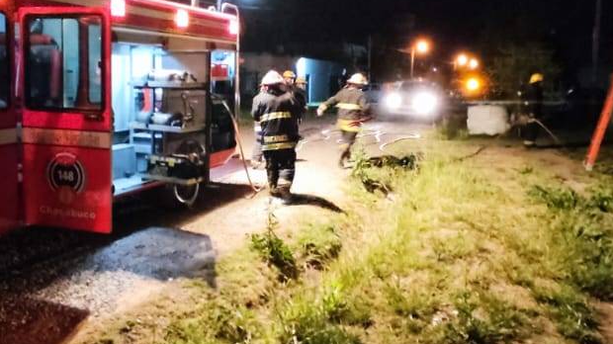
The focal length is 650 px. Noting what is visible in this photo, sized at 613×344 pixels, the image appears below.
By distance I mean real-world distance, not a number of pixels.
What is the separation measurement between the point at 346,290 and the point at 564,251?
8.33 feet

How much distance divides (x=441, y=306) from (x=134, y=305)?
7.84 feet

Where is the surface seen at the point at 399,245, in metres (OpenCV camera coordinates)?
(0.91, 0.72, 6.51)

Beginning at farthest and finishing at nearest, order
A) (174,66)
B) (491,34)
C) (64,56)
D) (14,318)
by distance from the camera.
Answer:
(491,34)
(174,66)
(64,56)
(14,318)

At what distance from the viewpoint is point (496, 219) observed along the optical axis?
7.80 m

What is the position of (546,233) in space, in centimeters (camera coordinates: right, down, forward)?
(257, 66, 724)

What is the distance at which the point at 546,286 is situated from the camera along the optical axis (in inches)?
228

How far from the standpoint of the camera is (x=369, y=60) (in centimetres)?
4442

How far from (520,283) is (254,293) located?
2.32 m

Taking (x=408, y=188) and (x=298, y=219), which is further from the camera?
(x=408, y=188)

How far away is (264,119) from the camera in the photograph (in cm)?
833

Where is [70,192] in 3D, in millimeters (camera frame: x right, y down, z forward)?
(-2025, 172, 5484)

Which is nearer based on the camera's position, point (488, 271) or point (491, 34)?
point (488, 271)

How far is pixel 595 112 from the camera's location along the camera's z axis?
25721mm

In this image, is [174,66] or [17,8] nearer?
[17,8]

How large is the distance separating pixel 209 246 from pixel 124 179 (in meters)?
1.87

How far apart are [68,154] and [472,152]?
1031 cm

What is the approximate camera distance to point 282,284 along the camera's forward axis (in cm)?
574

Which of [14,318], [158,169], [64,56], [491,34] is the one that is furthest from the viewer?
[491,34]

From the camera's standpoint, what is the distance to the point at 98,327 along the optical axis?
4.58m

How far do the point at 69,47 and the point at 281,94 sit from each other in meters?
2.80

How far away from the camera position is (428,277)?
5.85 metres

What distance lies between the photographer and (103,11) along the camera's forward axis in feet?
17.5
